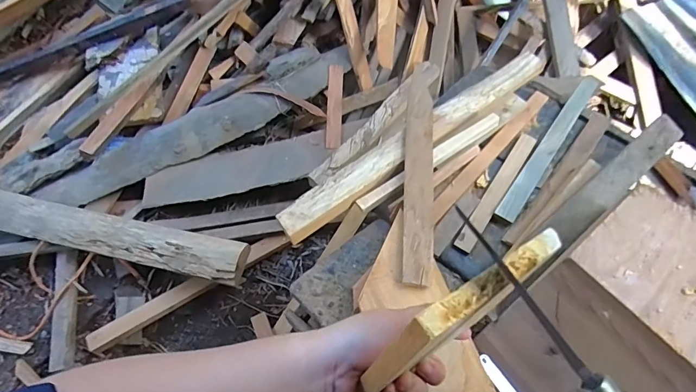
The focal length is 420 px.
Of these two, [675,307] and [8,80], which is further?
[8,80]

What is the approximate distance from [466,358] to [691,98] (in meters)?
1.41

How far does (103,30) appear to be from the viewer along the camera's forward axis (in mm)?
1531

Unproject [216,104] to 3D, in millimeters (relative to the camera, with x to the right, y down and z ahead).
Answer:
(-458, -319, 1484)

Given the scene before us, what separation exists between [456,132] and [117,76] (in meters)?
1.27

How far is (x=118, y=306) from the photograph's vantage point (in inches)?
49.60

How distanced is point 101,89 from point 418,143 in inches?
49.01

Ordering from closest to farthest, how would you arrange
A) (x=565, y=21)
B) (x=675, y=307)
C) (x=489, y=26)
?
(x=675, y=307) < (x=565, y=21) < (x=489, y=26)

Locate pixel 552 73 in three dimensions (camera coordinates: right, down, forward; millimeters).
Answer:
(687, -412, 1424)

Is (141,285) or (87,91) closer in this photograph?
(141,285)

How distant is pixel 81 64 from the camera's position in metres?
1.51

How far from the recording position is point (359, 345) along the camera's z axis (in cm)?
31.6

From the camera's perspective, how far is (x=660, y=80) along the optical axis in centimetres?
146.7

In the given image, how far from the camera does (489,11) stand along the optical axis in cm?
158.9

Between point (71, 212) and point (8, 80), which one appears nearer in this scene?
point (71, 212)

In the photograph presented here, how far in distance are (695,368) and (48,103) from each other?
6.175ft

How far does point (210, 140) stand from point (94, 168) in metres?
0.39

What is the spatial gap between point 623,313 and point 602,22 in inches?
55.49

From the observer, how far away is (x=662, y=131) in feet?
2.43

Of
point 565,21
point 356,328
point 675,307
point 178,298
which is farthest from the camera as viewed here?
point 565,21

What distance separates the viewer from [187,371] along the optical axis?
12.00 inches

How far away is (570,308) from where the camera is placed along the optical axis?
560 mm

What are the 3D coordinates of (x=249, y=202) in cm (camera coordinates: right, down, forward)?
(-32.2, 2.2, 138.7)
